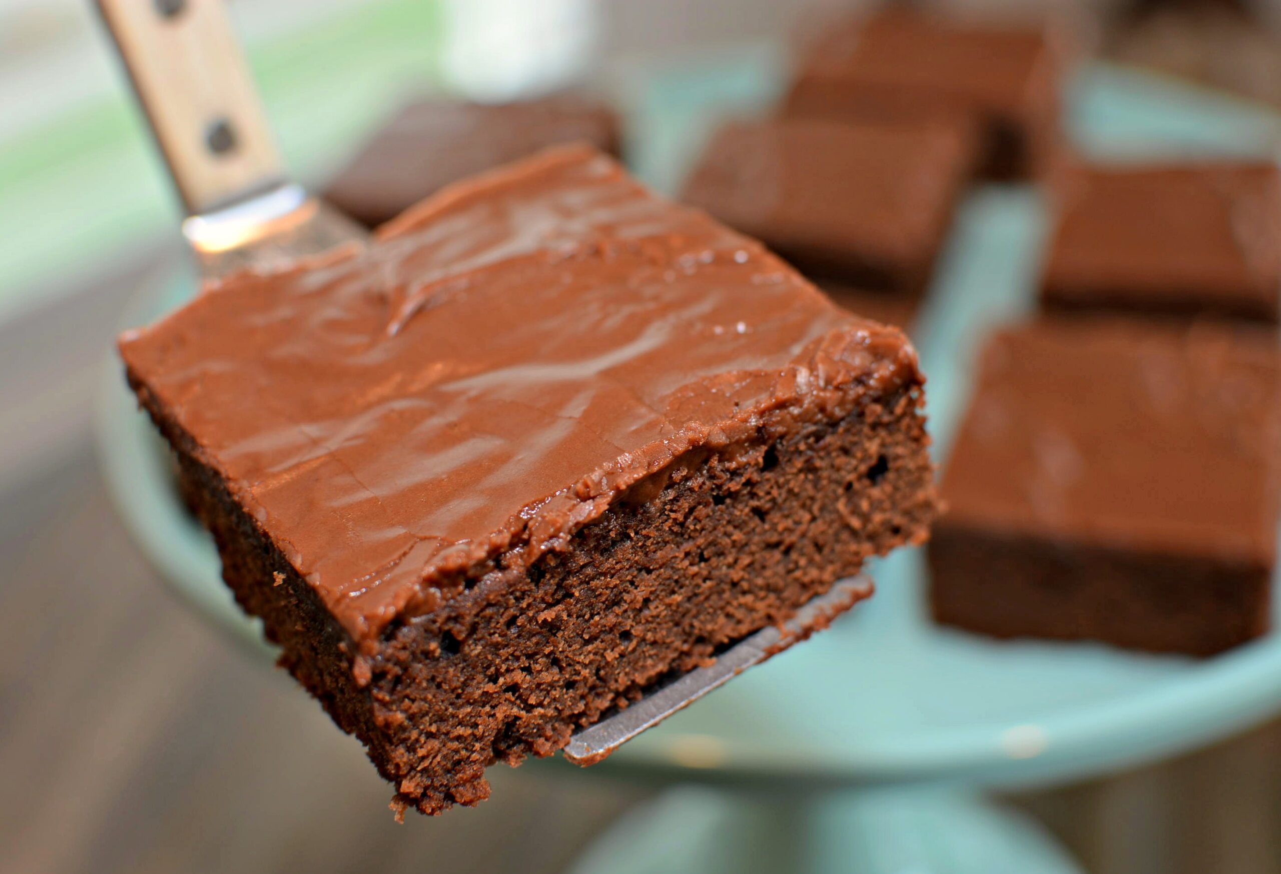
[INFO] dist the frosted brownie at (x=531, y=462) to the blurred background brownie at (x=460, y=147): 19 cm
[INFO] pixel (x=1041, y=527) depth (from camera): 29 cm
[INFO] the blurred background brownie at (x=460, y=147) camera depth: 37 cm
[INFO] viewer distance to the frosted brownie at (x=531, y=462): 19 cm
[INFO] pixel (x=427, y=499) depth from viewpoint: 19 cm
